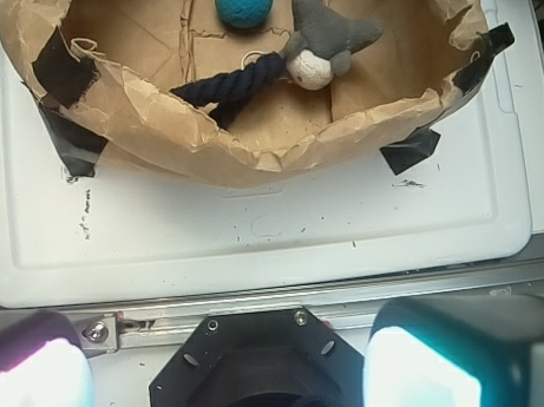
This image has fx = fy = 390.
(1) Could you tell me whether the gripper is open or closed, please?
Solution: The gripper is open, with its two fingers spread apart.
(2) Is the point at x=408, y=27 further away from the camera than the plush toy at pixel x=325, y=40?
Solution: yes
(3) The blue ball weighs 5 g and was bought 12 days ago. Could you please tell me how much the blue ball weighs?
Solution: 5 g
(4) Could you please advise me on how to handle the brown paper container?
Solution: Gently, so it doesn't tear.
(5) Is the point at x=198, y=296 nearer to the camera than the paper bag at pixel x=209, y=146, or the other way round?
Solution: paper bag at pixel x=209, y=146
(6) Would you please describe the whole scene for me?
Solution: An open brown paper bag, held down with black tape, sits on a white plastic surface. Inside it are a blue ball and a grey plush toy with a dark braided rope. Parts of the gripper and a metal rail can be seen near the bottom of the view.
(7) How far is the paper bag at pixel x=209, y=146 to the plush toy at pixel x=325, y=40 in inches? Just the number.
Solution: 5.3
